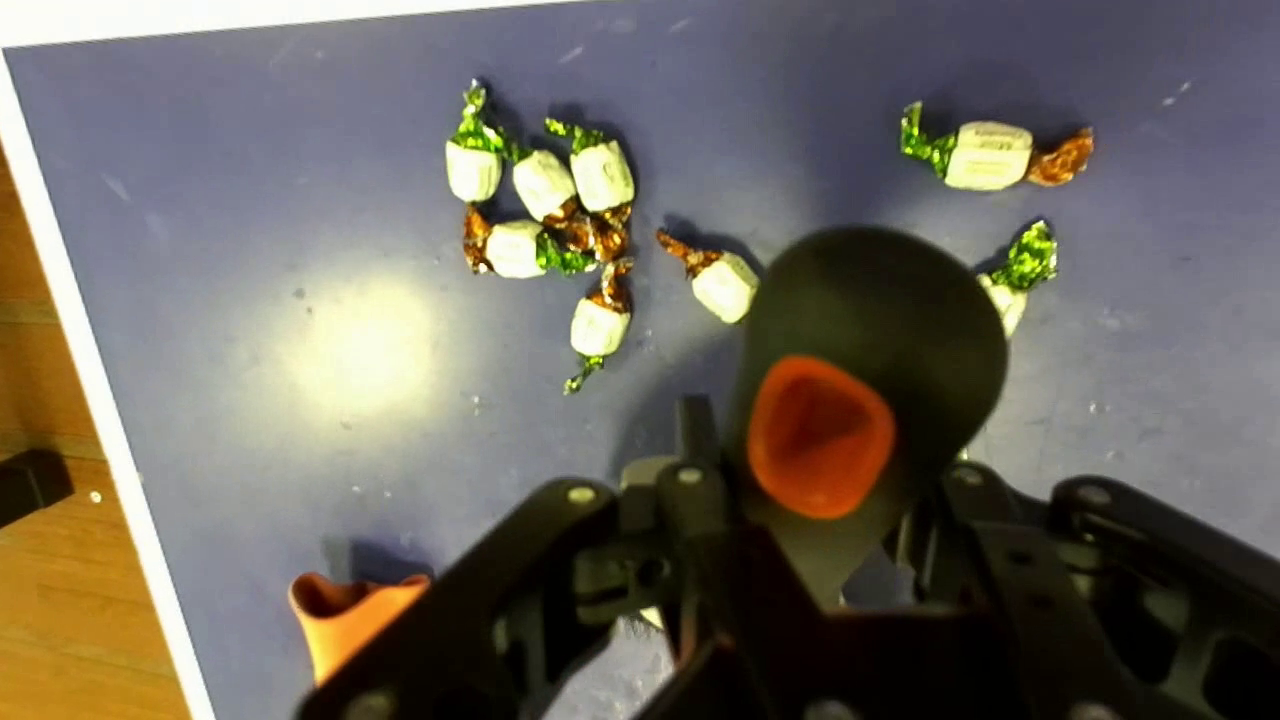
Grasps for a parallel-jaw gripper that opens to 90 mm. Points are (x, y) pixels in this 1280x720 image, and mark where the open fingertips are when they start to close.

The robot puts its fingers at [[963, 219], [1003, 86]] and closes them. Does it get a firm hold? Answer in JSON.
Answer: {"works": true}

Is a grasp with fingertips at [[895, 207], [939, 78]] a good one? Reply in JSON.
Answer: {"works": false, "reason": "slips"}

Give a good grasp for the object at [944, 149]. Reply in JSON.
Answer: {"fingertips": [[980, 218], [1006, 87]]}

